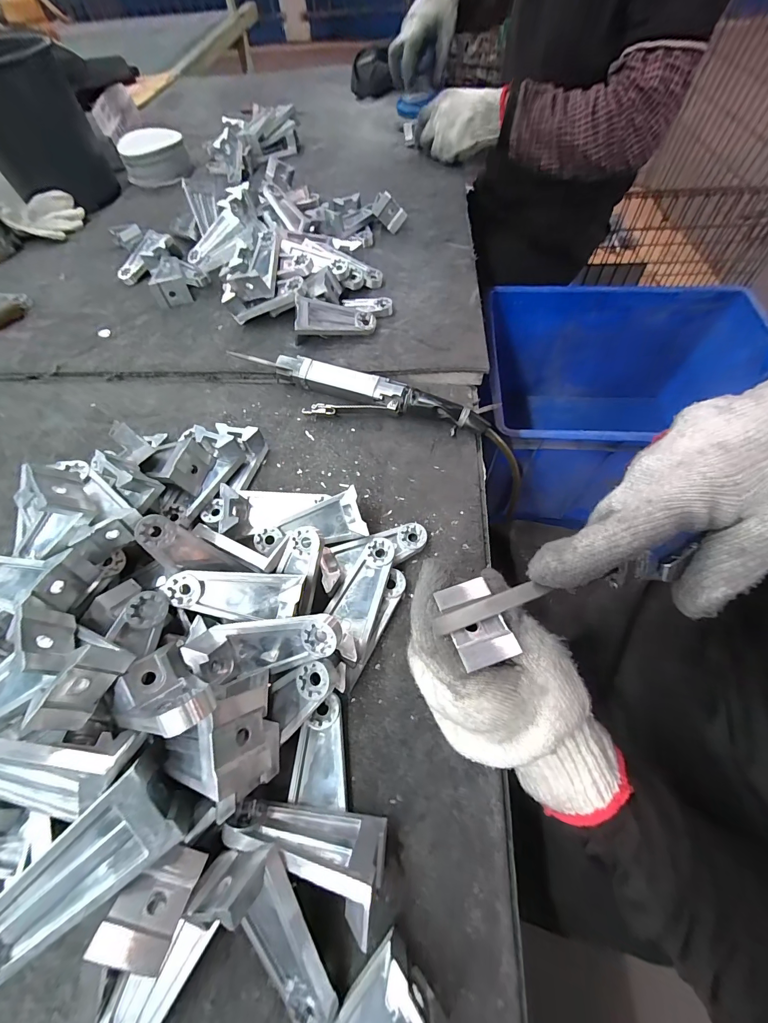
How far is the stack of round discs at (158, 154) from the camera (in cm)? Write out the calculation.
Edge pixels: (119, 158), (190, 158)
Actual size ≈ 13.3 cm
Apparent size = 190 - 119 = 71 px
Focal length ≈ 360 px
Depth = focal length × actual size / apparent size = 360 × 13.3 / 71 = 67.4 cm
